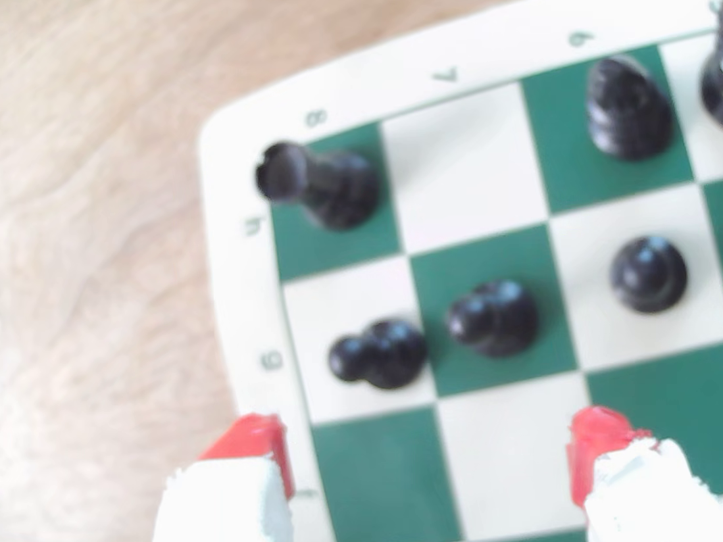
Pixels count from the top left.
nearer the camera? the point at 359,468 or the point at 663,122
The point at 663,122

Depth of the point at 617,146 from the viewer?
7.2 in

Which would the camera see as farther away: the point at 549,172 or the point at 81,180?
The point at 81,180

